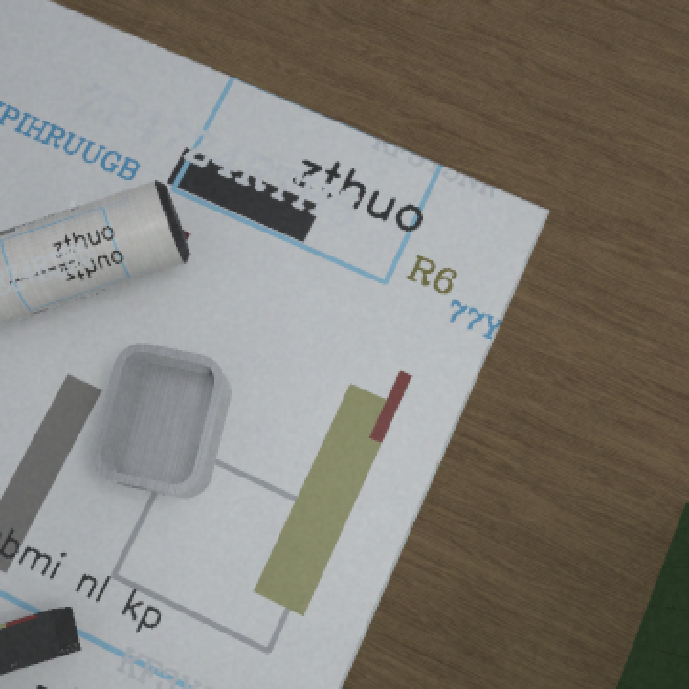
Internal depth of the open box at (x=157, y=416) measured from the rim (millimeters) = 33
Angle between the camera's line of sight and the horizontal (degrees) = 77
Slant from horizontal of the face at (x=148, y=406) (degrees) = 0
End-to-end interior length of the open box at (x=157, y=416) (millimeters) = 70
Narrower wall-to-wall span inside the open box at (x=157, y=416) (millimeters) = 54
